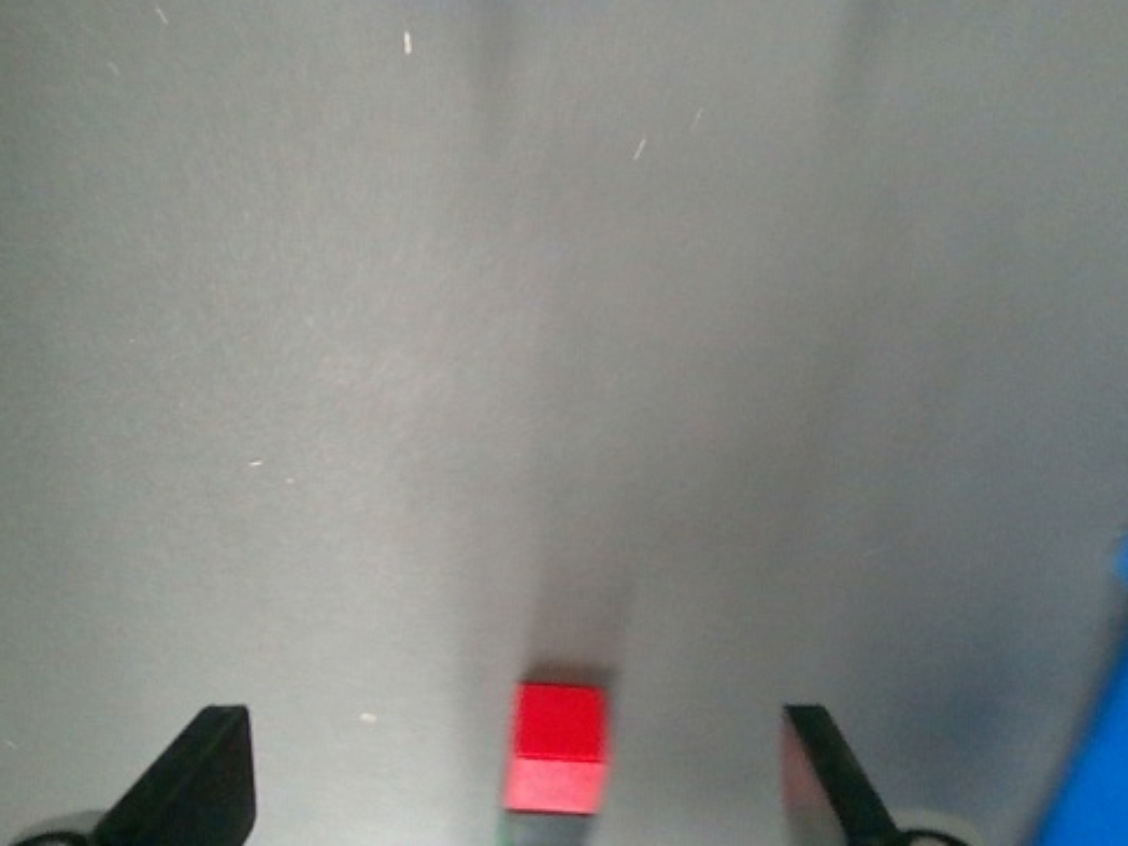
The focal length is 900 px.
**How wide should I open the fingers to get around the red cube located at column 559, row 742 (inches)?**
1.4

